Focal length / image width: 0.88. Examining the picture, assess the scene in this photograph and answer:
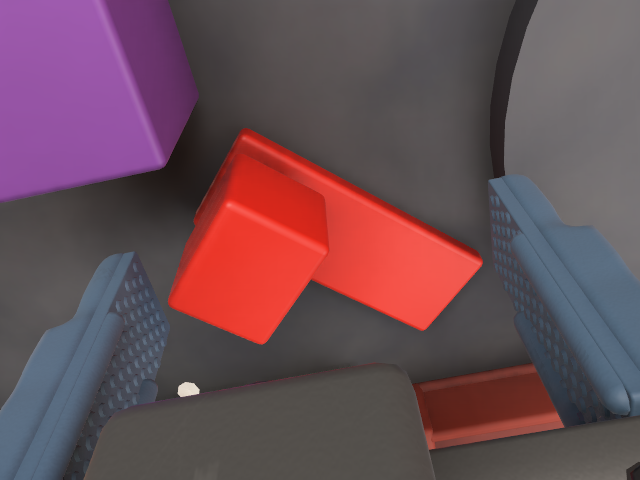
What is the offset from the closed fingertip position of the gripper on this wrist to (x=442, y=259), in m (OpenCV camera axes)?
(0.041, 0.001, 0.028)

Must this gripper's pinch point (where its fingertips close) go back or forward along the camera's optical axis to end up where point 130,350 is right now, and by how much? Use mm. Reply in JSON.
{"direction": "back", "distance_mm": 20}

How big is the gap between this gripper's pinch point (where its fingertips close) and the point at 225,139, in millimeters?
46

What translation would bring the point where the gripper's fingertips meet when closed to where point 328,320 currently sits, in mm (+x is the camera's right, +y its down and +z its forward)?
(4, 24, 50)

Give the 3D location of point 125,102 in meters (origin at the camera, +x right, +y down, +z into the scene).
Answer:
(-0.039, -0.027, 0.113)

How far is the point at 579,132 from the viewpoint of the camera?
157 mm

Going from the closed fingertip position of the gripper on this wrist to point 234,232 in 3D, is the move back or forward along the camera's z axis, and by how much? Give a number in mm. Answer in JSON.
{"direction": "back", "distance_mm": 28}

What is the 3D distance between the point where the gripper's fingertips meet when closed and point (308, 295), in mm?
46

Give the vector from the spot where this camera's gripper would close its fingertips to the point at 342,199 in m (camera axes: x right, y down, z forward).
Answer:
(0.007, -0.017, 0.015)

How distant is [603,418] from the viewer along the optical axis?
96 millimetres

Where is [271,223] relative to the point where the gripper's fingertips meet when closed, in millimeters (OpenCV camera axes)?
(-11, -9, -28)

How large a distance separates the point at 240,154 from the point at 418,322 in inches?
3.56

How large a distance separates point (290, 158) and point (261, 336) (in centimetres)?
5.3

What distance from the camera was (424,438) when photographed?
4.9 centimetres

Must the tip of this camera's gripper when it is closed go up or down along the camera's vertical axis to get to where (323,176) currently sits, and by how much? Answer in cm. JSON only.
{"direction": "up", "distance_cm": 2.4}

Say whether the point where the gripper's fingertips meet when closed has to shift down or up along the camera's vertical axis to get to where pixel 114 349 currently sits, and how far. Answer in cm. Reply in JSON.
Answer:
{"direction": "down", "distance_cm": 1.9}

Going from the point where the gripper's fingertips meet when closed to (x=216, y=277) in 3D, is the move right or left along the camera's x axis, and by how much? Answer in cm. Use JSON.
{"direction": "left", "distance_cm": 2.4}

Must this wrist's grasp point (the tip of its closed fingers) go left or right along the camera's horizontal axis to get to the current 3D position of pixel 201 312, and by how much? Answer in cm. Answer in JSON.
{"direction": "left", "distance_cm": 2.9}

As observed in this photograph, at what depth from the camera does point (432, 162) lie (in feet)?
0.58

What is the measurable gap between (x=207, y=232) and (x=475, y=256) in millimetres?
95
